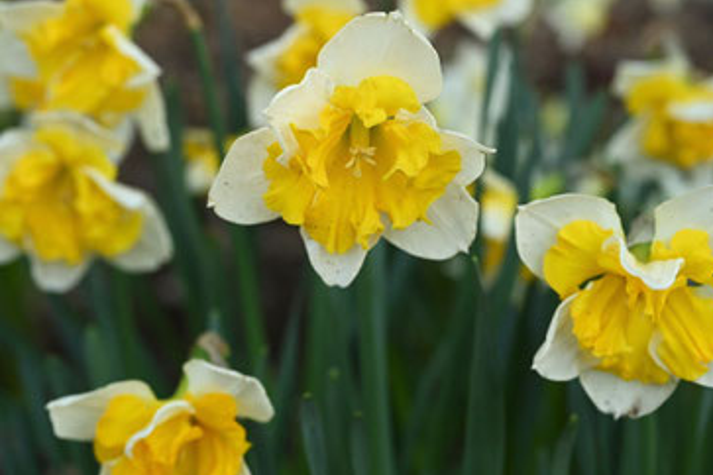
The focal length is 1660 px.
What's the depth to the flower center at (360, 167)? I need it in cm. Round it. Number only. 53
Report the depth value at the green stem at (378, 399). I need it in cm. Round it. Number only. 62
What is the depth value of the surface at (657, 128)? I need it in cm. Round it. Number only. 86
Guess how far the surface at (380, 50) is from the lens. I need it in cm. Round it. Number only. 52
Estimate depth: the surface at (623, 315). I need it in cm. Round it. Number only. 55
